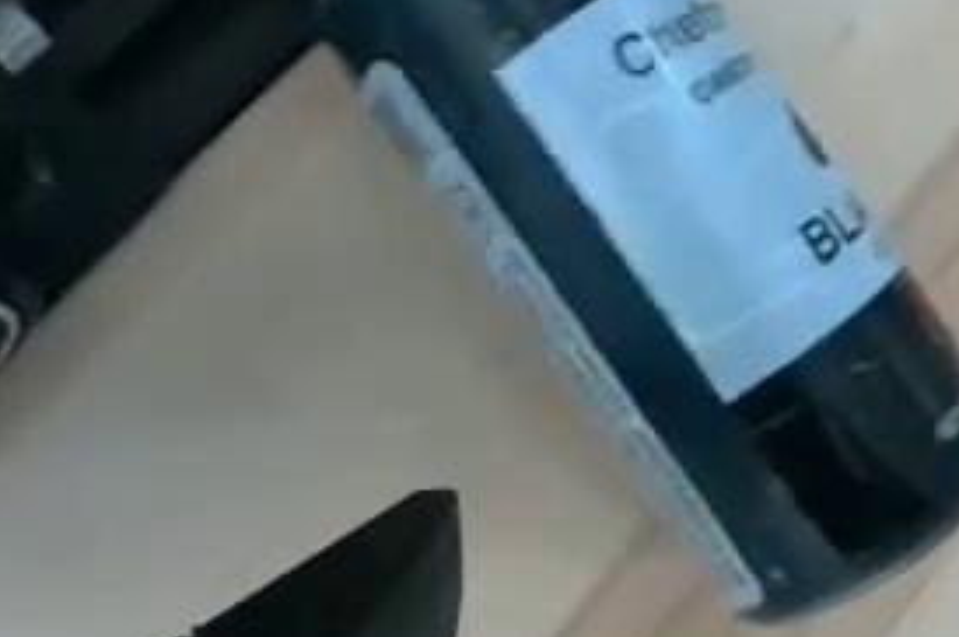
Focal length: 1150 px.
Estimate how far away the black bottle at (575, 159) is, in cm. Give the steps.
Real size ≈ 3.2 cm
Edge pixels: (469, 235), (743, 40)
Size in the image = √((743 - 469)² + (235 - 40)²) = 336 px
Distance from the camera = focal length × real size / size in the image = 1150 × 3.2 / 336 = 11.0 cm
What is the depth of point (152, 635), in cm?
12.3
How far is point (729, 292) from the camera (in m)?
0.10
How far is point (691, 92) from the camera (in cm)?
10.4
